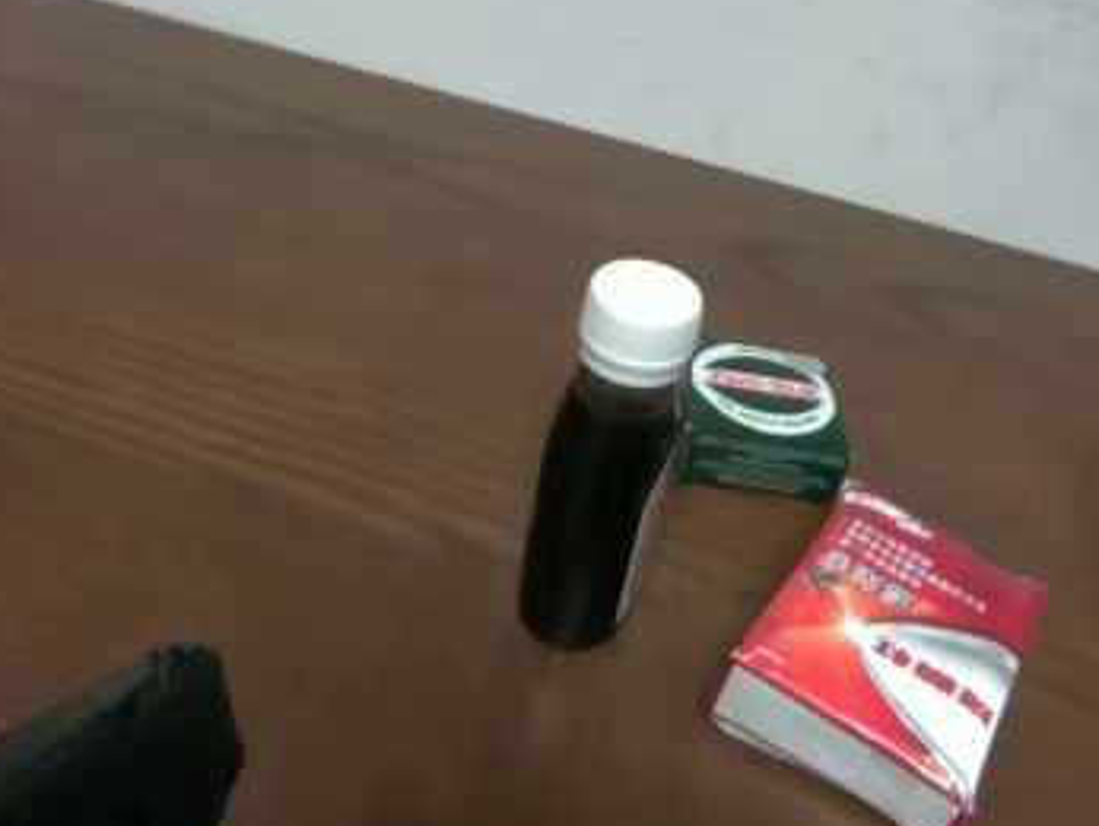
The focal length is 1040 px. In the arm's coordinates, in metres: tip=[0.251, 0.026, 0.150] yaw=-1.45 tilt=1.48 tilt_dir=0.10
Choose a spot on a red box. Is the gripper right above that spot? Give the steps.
Red box: at (871, 671)
Spot straight below the gripper: below the image
Gap right in the image ≈ 0.078 m
Gap up in the image ≈ 0.121 m
Image right, in the arm's axes = (cos(yaw), sin(yaw)) = (cos(-1.45), sin(-1.45)) = (0.121, -0.993)
Image up, in the arm's axes = (-sin(yaw), cos(yaw)) = (0.993, 0.121)
Move = gap right × image right + gap up × image up = 0.078 × (0.121, -0.993) + 0.121 × (0.993, 0.121) = (0.130, -0.063) m
New position = tip + move = (0.251, 0.026) + (0.130, -0.063) = (0.381, -0.037) m
Length of the move = √(0.130² + (-0.063)²) = 0.144 m
Lined up (within 0.02 m)? 0.144 ≥ 0.02, so no
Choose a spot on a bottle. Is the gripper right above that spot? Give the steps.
Bottle: at (611, 446)
Spot straight below the gripper: below the image
Gap right in the image ≈ -0.002 m
Gap up in the image ≈ 0.145 m
Image right, in the arm's axes = (cos(yaw), sin(yaw)) = (cos(-1.45), sin(-1.45)) = (0.121, -0.993)
Image up, in the arm's axes = (-sin(yaw), cos(yaw)) = (0.993, 0.121)
Move = gap right × image right + gap up × image up = -0.002 × (0.121, -0.993) + 0.145 × (0.993, 0.121) = (0.144, 0.020) m
New position = tip + move = (0.251, 0.026) + (0.144, 0.020) = (0.395, 0.046) m
Length of the move = √(0.144² + 0.020²) = 0.145 m
Lined up (within 0.02 m)? 0.145 ≥ 0.02, so no
